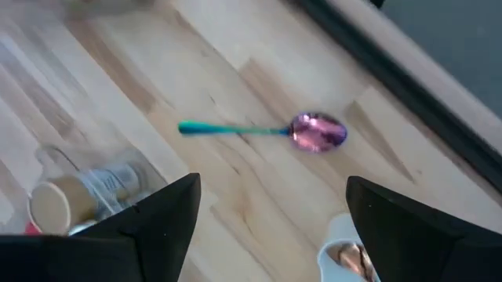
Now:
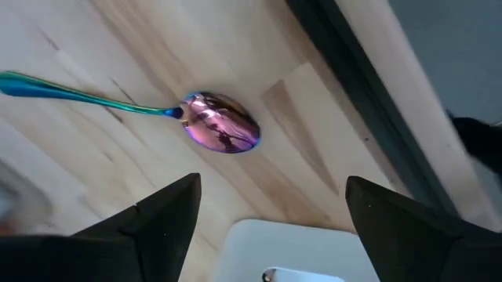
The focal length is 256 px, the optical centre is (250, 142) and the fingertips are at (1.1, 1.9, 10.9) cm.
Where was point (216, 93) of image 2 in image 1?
[312, 114]
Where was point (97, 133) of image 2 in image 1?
[231, 154]
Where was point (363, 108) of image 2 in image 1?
[422, 113]
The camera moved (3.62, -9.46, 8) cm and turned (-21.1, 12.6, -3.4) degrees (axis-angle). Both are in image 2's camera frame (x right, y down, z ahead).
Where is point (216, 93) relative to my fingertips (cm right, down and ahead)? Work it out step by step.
Same point in image 1: (312, 114)
Lens distortion: small
Corrected for the turn = (312, 114) rotated by (21.1, -12.6, 3.4) degrees = (262, 14)
Shift in y = 14 - 93 = -79 px
Pixels from centre = 14 - 142 = -128 px
Depth = (focal length · move down - pixels from centre · move ahead) / shift = (256 · (-9.46) - (-128) · 8) / (-79) = (-2421.76 - (-1024)) / (-79) = -1397.76 / (-79) = 17.7 cm
Right of the camera = (x - centre x) · depth / focal length = (216 - 250) · 17.7 / 256 = -2.4 cm
Down from the camera = (y - centre y) · depth / focal length = (93 - 142) · 17.7 / 256 = -3.4 cm
From the fingertips = (right, down, depth) - fingertips = (-2.4, -3.4, 17.7) - (1.1, 1.9, 10.9) = (-3.5, -5.3, 6.8) cm
Between the fingers? no
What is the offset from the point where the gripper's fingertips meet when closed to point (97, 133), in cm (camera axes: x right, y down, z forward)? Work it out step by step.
Same point in image 1: (231, 154)
Lens distortion: small
Corrected for the turn = (231, 154) rotated by (21.1, -12.6, 3.4) degrees = (171, 52)
Shift in y = 52 - 133 = -81 px
Pixels from centre = 52 - 142 = -90 px
Depth = (focal length · move down - pixels from centre · move ahead) / shift = (256 · (-9.46) - (-90) · 8) / (-81) = (-2421.76 - (-720)) / (-81) = -1701.76 / (-81) = 21.0 cm
Right of the camera ≈ -12.7 cm
Down from the camera ≈ -0.7 cm
From the fingertips = (right, down, depth) - fingertips = (-12.7, -0.7, 21.0) - (1.1, 1.9, 10.9) = (-13.8, -2.6, 10.1) cm
Between the fingers? no
